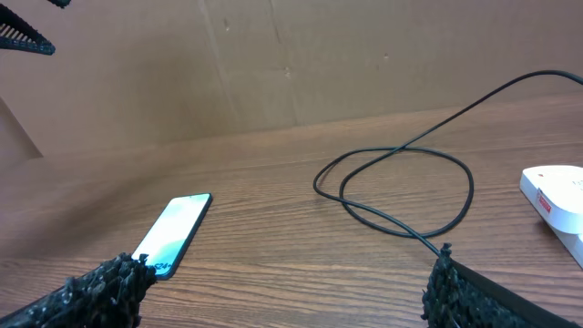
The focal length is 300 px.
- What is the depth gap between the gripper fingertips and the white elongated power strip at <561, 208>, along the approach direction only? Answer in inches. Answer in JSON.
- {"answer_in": 5}
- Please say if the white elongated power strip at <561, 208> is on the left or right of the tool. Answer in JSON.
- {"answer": "right"}
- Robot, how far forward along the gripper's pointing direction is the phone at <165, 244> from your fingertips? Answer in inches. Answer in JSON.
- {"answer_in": 9}
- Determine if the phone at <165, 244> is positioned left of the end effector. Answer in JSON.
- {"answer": true}
